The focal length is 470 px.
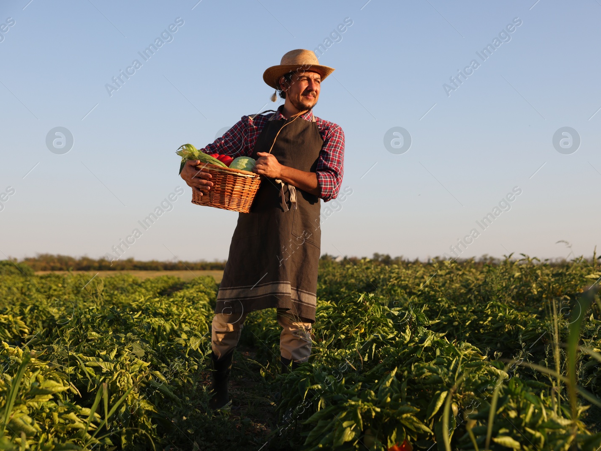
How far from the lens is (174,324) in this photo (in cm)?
389

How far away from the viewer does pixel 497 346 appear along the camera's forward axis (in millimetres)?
3610

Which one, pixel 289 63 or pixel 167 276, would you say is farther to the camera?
pixel 167 276

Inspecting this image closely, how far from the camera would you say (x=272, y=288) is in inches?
114

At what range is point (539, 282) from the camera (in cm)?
513

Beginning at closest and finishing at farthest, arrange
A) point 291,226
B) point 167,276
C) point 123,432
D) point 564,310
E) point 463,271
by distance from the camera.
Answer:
point 123,432 → point 291,226 → point 564,310 → point 463,271 → point 167,276

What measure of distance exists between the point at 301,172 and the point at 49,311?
337 centimetres

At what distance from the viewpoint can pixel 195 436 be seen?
8.14 feet

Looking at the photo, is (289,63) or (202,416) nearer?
(202,416)

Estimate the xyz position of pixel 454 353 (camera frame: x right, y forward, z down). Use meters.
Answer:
(0.69, 2.10, 0.57)

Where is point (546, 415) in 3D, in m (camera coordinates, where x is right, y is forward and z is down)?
(0.77, 1.46, 0.60)

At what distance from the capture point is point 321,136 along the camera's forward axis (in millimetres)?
3152

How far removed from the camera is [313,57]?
3126mm

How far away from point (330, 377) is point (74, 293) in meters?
7.38

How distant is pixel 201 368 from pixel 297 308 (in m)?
0.70

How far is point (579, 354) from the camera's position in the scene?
8.05ft

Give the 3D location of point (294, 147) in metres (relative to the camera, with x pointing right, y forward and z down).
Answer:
(-0.04, 3.04, -0.50)

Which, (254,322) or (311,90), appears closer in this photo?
(311,90)

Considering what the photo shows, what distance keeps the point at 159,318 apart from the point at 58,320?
0.76 meters

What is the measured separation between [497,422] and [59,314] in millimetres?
3897

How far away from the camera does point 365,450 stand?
1.73 meters

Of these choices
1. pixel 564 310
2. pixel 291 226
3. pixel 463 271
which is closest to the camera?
pixel 291 226

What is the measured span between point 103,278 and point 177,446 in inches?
314
